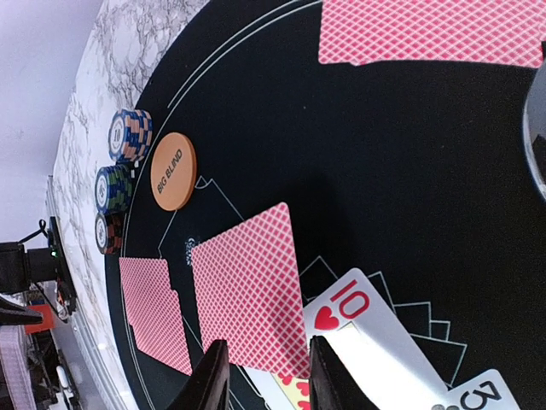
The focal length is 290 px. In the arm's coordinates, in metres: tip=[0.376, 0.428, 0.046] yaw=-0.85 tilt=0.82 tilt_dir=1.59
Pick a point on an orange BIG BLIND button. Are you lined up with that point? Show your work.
Orange BIG BLIND button: at (173, 175)
Going straight down, the gripper lands at: (311, 327)
Gap right in the picture ≈ -0.093 m
Gap up in the picture ≈ 0.072 m
Picture right, in the arm's axes = (cos(yaw), sin(yaw)) = (cos(-0.85), sin(-0.85)) = (0.660, -0.751)
Picture up, in the arm's axes = (-sin(yaw), cos(yaw)) = (0.751, 0.660)
Move = gap right * picture right + gap up * picture up = -0.093 * (0.660, -0.751) + 0.072 * (0.751, 0.660) = (-0.007, 0.117) m
Goal = tip + move = (0.376, 0.428) + (-0.007, 0.117) = (0.369, 0.545) m
Distance to move = sqrt((-0.007)^2 + 0.117^2) = 0.117 m
Lined up (within 0.02 m)? 0.117 >= 0.02, so no
